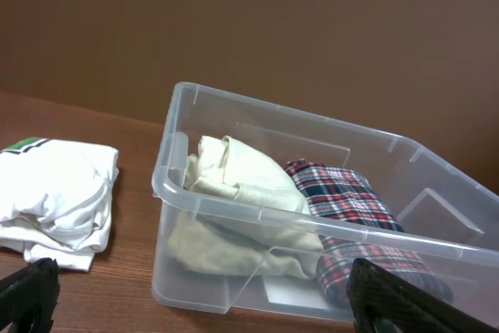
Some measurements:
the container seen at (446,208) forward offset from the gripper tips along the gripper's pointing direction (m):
0.253
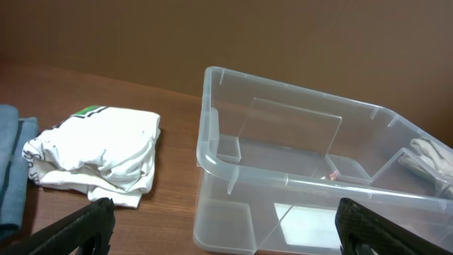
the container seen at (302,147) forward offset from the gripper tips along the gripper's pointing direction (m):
0.363
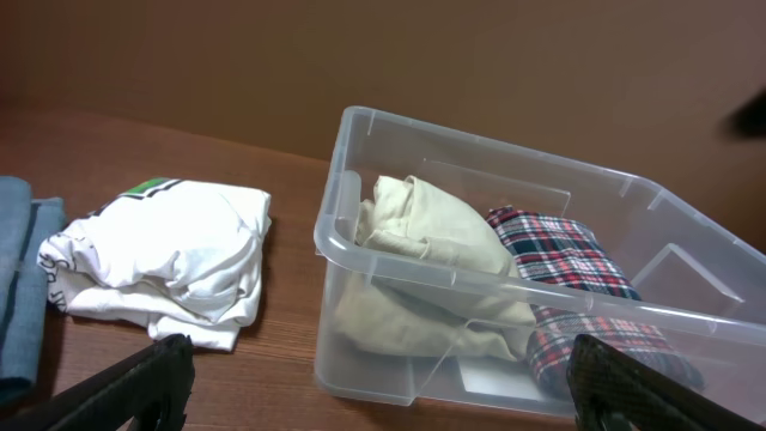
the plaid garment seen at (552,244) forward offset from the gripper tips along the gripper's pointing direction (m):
0.278
